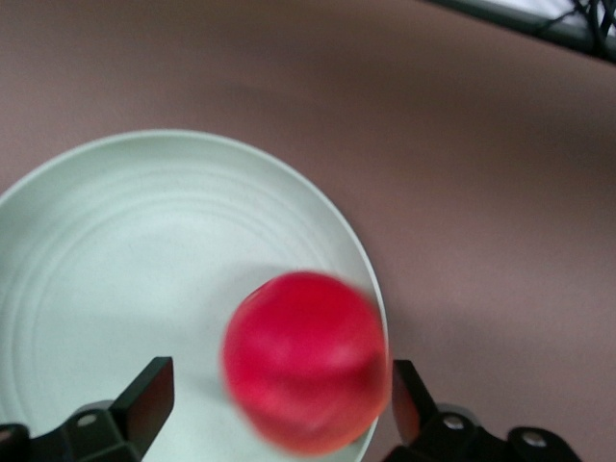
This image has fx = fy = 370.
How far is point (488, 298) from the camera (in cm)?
22.4
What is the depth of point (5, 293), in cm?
19.7
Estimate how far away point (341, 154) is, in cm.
22.6
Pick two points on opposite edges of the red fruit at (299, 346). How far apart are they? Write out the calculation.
Real size ≈ 8.1 cm
Edges: (255, 290), (365, 430)
Size in pixels = sqrt((365 - 255)^2 + (430 - 290)^2) = 178 px
